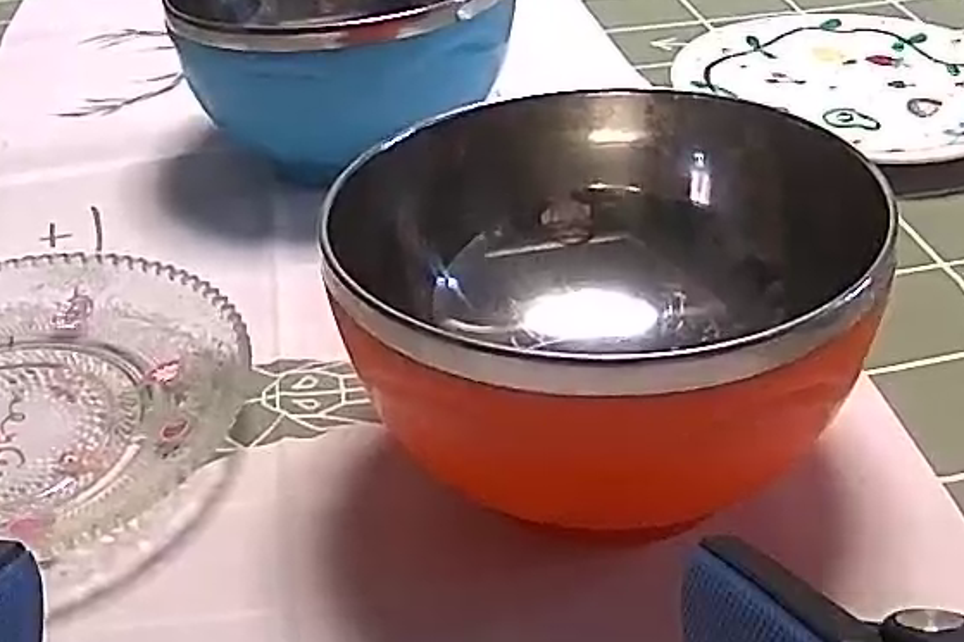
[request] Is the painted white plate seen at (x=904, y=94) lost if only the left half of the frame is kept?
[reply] Yes.
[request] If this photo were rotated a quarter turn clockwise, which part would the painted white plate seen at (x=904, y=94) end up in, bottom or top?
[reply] Bottom.
